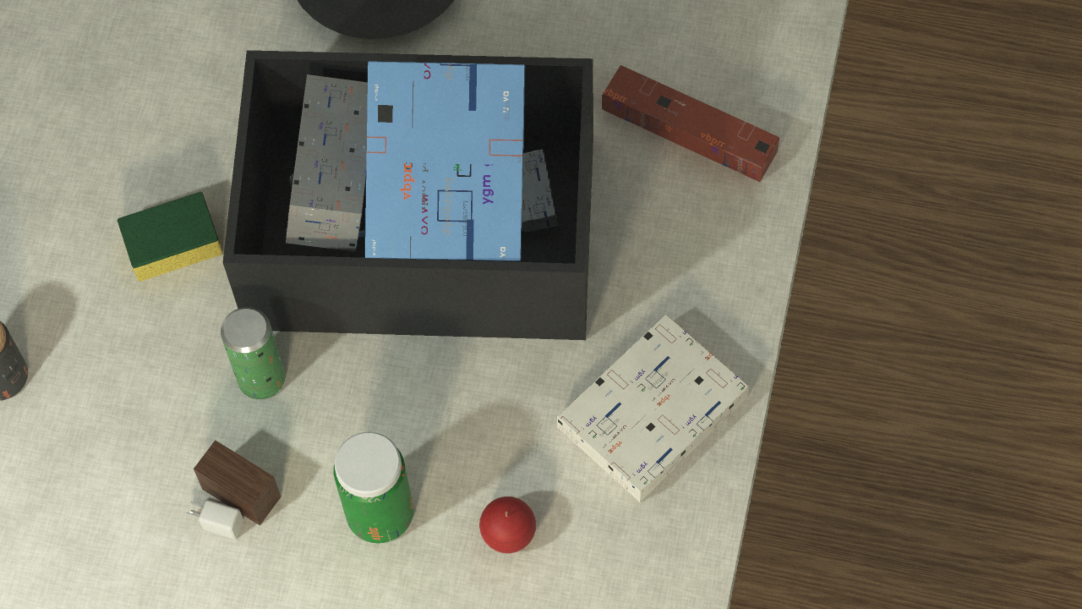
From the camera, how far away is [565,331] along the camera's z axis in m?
2.572

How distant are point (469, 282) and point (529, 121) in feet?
0.889

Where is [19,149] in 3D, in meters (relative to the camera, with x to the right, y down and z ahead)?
(-0.606, -0.180, 2.711)

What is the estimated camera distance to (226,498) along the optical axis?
2494 mm

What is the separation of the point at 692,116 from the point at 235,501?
68.0cm

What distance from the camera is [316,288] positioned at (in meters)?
2.497

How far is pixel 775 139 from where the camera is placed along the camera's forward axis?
8.702 feet

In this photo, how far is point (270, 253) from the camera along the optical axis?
8.668ft

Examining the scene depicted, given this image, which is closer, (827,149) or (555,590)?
(555,590)

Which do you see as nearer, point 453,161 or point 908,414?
point 453,161

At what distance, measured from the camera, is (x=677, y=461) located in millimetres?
2509

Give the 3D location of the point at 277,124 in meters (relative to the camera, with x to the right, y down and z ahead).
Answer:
(-0.303, -0.207, 2.688)

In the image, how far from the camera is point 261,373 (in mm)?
2504

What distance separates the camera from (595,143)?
106.14 inches

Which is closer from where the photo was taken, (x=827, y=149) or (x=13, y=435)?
(x=13, y=435)

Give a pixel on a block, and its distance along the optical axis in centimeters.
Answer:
(237, 482), 246.1 centimeters

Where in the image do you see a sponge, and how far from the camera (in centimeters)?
(169, 236), 261.2 centimeters

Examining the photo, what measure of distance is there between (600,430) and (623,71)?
0.447m

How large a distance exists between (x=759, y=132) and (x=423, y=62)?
0.398 meters
